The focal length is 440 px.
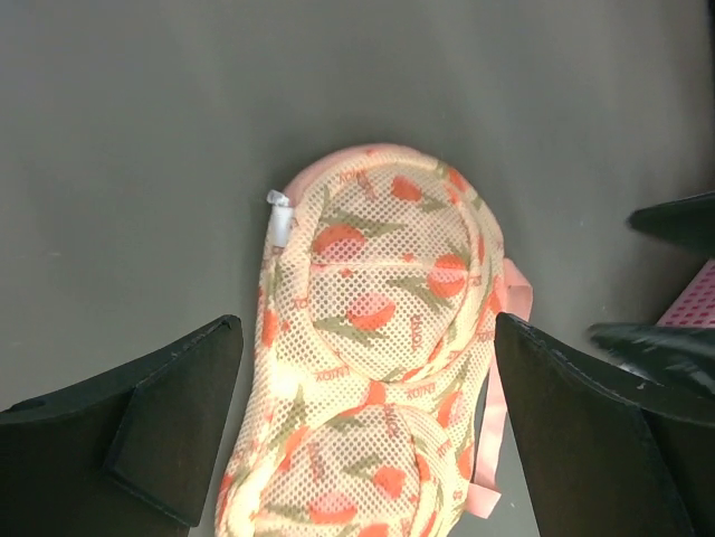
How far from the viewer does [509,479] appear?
14.56 inches

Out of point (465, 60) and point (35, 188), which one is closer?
point (35, 188)

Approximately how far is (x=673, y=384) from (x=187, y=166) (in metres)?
0.269

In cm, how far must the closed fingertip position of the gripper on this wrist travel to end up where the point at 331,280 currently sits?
10.7

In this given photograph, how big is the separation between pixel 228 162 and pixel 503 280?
20.9 cm

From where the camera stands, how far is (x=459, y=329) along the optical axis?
0.286m

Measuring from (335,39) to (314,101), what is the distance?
43mm

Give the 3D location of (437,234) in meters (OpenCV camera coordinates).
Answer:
(0.047, -0.022, 0.275)

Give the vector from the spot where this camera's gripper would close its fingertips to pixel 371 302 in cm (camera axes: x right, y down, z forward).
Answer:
(0.4, 0.1, 10.9)

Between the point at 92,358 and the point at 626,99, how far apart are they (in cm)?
45.9

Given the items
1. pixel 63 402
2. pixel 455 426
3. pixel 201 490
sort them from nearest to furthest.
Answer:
pixel 63 402 → pixel 201 490 → pixel 455 426

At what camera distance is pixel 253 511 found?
0.257 m

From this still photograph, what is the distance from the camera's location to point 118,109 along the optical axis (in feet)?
0.770

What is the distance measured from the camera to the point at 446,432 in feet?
0.995

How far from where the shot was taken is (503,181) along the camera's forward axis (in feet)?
1.119

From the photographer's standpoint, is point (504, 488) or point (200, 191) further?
point (504, 488)

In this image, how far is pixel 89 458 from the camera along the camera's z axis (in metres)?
0.070

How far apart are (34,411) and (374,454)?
227 mm

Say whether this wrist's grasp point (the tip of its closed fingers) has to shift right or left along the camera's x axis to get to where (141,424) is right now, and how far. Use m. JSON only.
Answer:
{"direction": "left", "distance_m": 0.045}

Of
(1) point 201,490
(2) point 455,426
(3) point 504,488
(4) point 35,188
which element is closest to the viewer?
(1) point 201,490

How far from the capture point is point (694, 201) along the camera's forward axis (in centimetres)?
22.6

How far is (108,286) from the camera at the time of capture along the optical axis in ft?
0.789

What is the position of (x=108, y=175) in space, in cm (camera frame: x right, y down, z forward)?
(-13.9, -5.1, 23.6)

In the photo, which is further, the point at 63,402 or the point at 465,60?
the point at 465,60

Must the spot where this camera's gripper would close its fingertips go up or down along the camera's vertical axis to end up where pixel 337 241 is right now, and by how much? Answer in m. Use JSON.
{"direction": "up", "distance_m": 0.035}

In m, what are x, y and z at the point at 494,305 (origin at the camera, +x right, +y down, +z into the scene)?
(0.096, 0.027, 0.319)

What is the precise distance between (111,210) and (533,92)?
313mm
